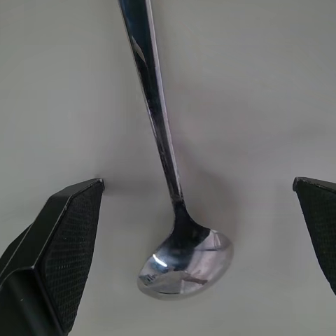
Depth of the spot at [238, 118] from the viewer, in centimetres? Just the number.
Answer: 10.8
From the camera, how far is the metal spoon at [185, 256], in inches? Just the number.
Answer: 4.6
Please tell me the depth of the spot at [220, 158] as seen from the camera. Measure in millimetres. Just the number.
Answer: 112
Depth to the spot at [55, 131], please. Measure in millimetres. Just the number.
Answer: 91
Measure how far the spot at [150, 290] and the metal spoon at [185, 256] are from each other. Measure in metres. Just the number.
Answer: 0.021
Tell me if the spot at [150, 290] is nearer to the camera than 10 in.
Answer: yes
